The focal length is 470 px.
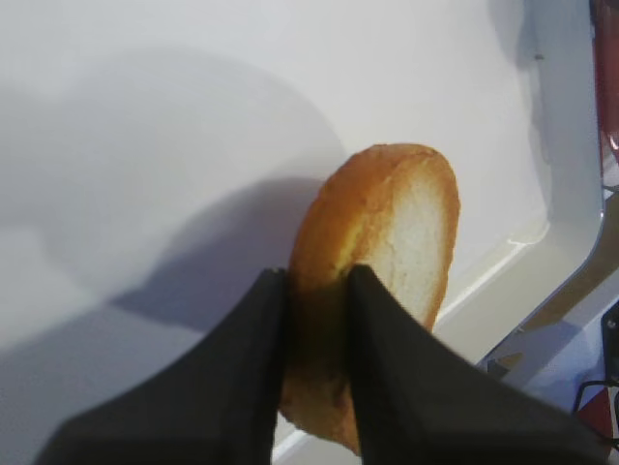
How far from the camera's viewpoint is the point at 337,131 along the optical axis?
0.629 ft

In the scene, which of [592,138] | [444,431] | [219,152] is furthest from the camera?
[592,138]

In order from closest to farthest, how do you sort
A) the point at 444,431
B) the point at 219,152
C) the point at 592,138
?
the point at 444,431 → the point at 219,152 → the point at 592,138

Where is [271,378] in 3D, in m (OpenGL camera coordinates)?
(-0.007, -0.031, -0.089)

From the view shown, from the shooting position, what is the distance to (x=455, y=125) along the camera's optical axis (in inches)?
8.93

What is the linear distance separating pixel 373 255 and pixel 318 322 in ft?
0.082

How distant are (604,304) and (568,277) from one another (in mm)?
236

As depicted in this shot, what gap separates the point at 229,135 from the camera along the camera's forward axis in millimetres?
168

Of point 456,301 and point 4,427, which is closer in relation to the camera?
point 4,427

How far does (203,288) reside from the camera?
180 millimetres

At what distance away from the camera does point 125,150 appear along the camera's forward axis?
0.498 feet

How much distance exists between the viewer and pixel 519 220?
27.8 cm

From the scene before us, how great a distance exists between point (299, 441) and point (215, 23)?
0.180 meters

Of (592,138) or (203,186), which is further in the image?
(592,138)

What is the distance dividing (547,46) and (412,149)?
152 millimetres

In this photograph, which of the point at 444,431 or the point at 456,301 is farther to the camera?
the point at 456,301

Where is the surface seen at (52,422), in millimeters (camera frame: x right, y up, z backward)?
(-89, -73, -164)

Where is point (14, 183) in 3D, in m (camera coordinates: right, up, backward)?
(-0.086, 0.008, -0.138)

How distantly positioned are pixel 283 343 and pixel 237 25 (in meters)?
0.106

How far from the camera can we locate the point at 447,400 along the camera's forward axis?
0.200ft

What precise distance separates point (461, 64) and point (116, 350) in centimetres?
18.7

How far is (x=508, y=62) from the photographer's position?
9.26 inches

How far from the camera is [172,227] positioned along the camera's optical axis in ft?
0.547
